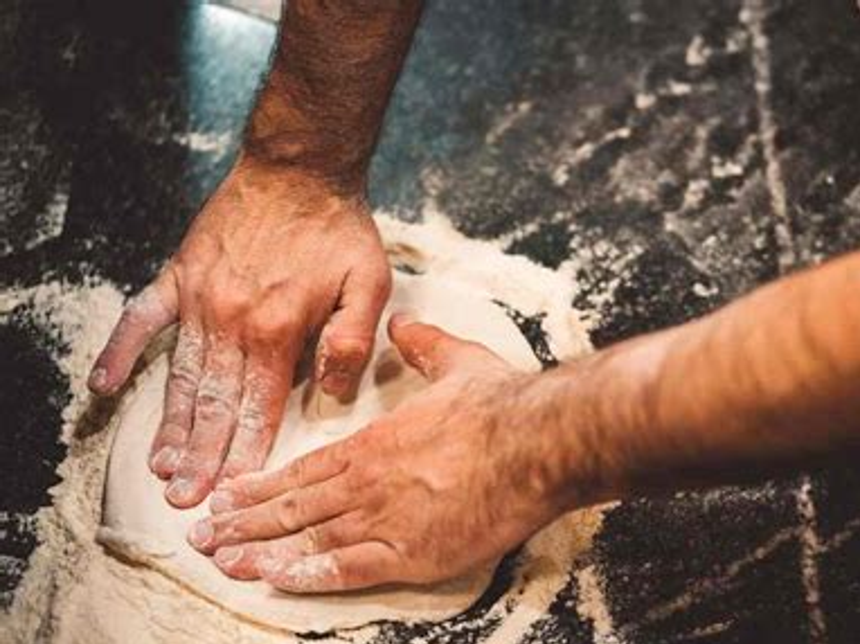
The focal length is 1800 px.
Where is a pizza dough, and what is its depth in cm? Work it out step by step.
Location: (300, 435)
Opposite edges: (151, 566), (521, 336)
Size in the image = √((521 - 151)² + (566 - 336)²) = 436 px
Actual size ≈ 26.0 cm
Distance from the camera = focal length · actual size / size in the image = 1800 · 26.0 / 436 = 107.3 cm
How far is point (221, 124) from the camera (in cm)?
126.5
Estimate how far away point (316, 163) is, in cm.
112.1
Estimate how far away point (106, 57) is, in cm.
127.6
